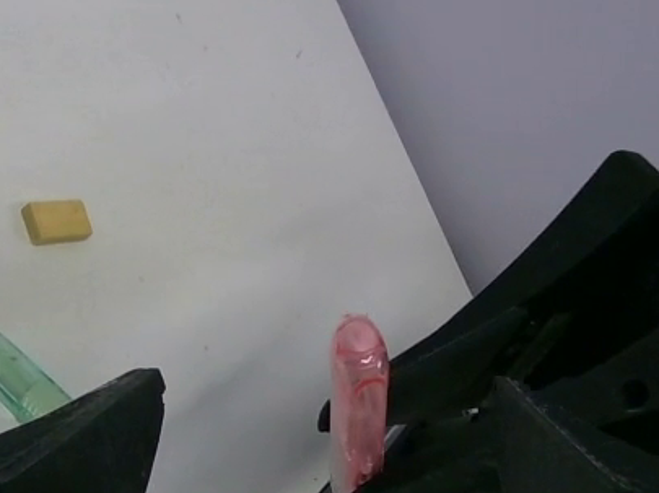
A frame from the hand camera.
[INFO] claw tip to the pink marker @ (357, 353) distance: 1.4 cm
